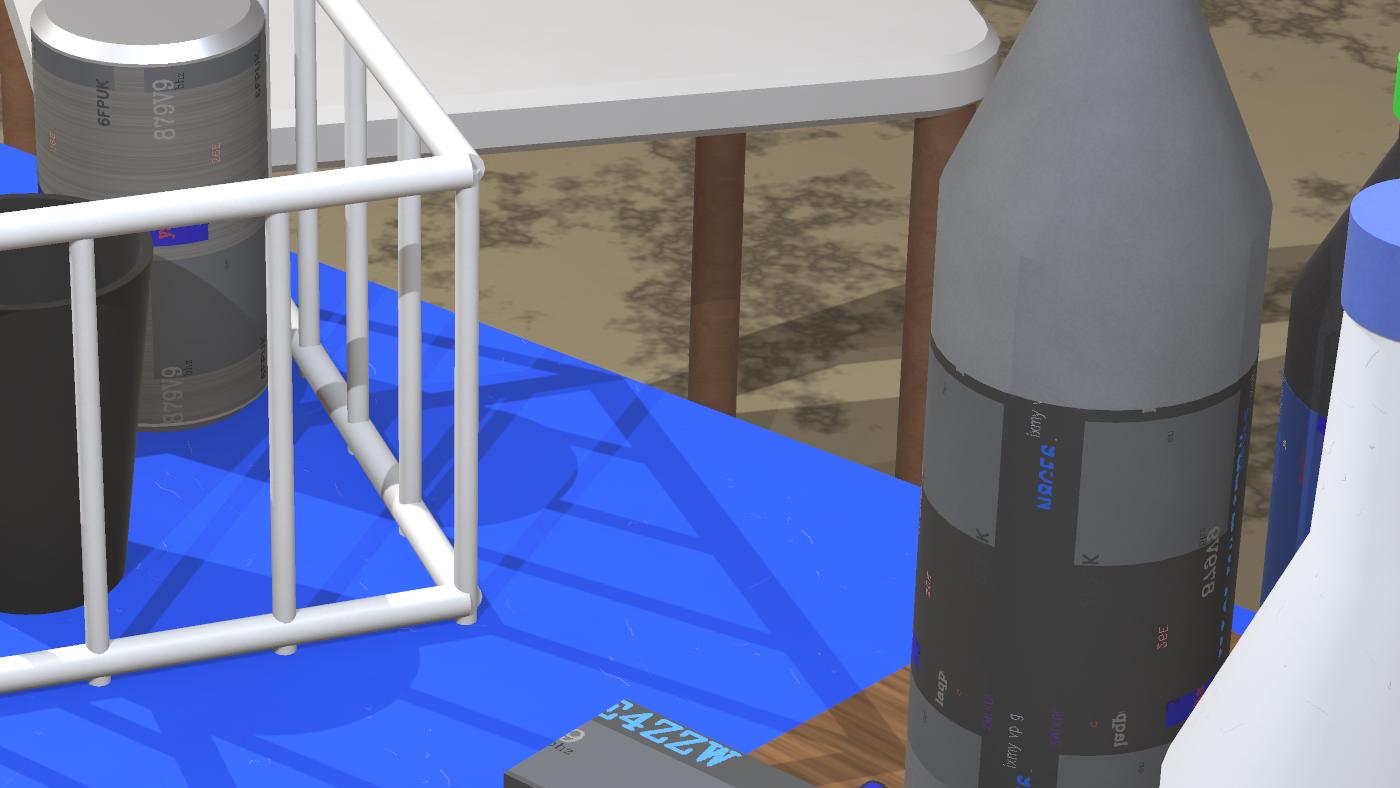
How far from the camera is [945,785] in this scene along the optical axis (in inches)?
42.05

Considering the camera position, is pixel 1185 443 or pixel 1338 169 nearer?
pixel 1185 443

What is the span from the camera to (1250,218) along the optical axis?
1002 mm

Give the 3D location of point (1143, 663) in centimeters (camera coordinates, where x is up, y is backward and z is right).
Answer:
(-6.3, -103.8, 10.3)

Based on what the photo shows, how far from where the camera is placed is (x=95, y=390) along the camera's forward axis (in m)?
1.133

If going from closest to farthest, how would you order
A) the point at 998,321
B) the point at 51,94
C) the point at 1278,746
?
1. the point at 1278,746
2. the point at 998,321
3. the point at 51,94

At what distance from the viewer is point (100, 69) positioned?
123.9 centimetres

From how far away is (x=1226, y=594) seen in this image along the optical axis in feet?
3.445

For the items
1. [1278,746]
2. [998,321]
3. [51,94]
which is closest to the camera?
[1278,746]

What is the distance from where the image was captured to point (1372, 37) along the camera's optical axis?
3.237 meters

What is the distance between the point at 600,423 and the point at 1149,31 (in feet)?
1.181

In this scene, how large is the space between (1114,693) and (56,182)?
0.382 metres

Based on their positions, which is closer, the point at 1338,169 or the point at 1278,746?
the point at 1278,746

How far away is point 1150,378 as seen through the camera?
100.1 centimetres

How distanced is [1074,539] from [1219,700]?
9.12 inches

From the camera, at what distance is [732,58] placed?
202.6 centimetres

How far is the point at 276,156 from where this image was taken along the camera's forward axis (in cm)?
196.5

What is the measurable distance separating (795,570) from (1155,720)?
0.207 meters

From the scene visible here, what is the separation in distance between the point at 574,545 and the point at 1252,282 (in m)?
0.292

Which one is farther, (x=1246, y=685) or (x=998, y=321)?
(x=998, y=321)

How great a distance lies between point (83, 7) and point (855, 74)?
31.53 inches

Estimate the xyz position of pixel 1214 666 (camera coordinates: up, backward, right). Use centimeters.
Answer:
(-6.4, -105.6, 12.2)

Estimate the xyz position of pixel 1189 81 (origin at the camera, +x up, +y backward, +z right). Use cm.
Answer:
(6.9, -98.9, 10.8)
